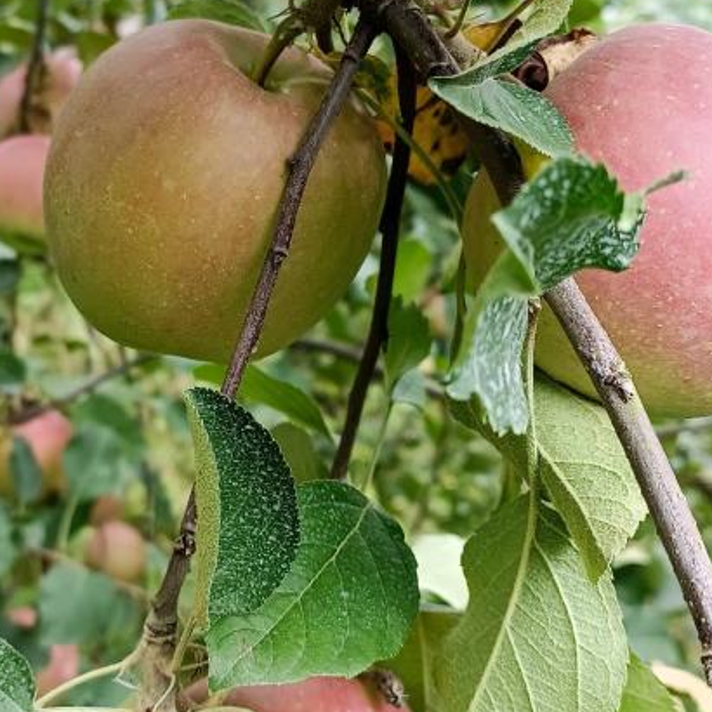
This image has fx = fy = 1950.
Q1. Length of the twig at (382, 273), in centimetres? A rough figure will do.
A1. Estimated 9 centimetres.

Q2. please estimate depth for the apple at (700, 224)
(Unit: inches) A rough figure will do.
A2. 15 inches from the camera.

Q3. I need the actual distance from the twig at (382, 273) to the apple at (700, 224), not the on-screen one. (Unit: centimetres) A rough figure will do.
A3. Just about 7 centimetres.

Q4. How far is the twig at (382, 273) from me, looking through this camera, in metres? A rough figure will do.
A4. That's 0.41 metres.

